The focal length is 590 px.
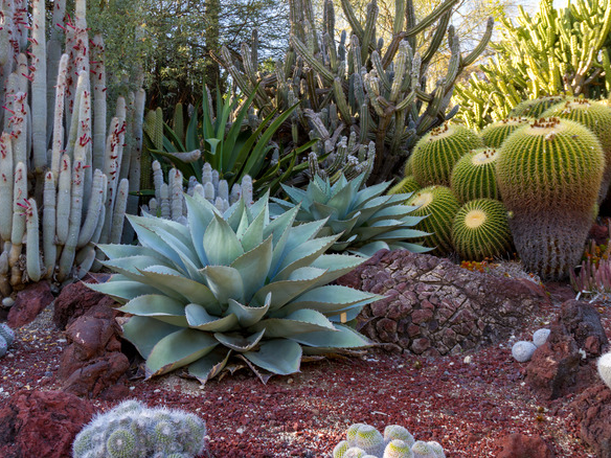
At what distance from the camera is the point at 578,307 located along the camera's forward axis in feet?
9.11

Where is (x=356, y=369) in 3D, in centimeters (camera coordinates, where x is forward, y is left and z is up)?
(282, -24, -67)

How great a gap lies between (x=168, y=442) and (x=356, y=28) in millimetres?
6498

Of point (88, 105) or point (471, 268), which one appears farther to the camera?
point (471, 268)

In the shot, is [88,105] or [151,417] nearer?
[151,417]

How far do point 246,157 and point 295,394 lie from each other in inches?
149

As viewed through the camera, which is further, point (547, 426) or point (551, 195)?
point (551, 195)

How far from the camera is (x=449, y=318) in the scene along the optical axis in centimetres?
317

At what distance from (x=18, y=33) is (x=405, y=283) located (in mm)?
3153

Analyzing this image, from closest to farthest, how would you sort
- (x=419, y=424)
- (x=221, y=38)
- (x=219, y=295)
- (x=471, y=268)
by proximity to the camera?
1. (x=419, y=424)
2. (x=219, y=295)
3. (x=471, y=268)
4. (x=221, y=38)

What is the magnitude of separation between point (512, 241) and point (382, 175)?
7.98 ft

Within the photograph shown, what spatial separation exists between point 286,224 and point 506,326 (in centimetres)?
134

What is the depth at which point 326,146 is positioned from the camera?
6.26 metres

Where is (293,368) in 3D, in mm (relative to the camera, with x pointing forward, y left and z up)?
(2508, 52, -597)

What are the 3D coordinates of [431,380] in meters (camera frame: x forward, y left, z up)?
(2.72, -0.58, -0.69)

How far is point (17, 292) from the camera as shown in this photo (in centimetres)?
372

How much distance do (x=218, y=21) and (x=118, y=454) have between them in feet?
22.6

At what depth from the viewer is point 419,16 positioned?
54.7 ft

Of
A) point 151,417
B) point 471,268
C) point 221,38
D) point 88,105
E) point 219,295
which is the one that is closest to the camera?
point 151,417

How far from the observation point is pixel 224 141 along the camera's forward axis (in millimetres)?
5954

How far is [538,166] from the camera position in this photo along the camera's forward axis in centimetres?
440

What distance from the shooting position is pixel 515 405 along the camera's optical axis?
7.96 ft

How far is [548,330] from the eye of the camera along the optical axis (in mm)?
2849
